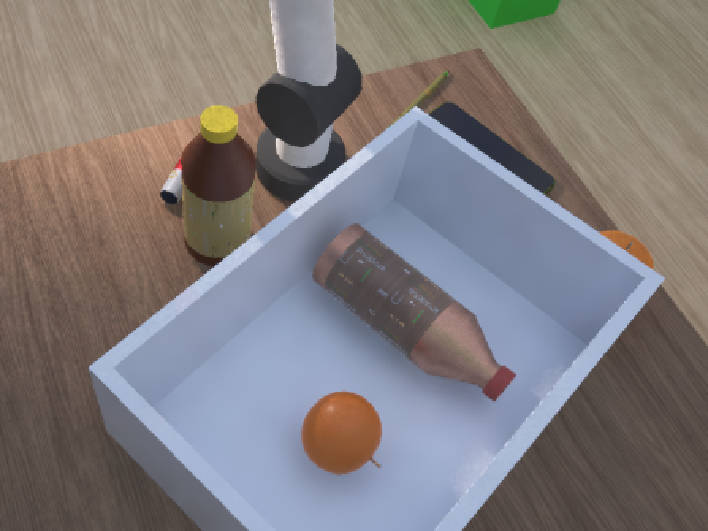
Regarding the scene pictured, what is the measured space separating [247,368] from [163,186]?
21.0 cm

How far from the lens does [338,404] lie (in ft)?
2.031

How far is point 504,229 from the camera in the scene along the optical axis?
0.740 metres

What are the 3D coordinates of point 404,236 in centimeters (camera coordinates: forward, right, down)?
(80.0, 5.0, -2.8)

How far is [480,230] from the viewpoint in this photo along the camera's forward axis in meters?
0.763

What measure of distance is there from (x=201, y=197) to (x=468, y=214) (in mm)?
256

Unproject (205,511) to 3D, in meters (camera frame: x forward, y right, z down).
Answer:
(0.562, -0.107, 0.177)

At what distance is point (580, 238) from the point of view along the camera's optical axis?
2.248ft

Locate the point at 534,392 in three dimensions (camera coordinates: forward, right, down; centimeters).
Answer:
(72.5, 16.0, 11.3)

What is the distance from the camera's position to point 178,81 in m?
2.088

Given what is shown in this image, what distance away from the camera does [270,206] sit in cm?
79.9

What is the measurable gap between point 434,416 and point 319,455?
12.8 centimetres

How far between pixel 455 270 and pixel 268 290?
195mm

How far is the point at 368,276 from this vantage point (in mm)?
691

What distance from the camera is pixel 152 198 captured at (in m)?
0.783

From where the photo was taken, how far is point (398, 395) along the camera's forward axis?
27.65 inches
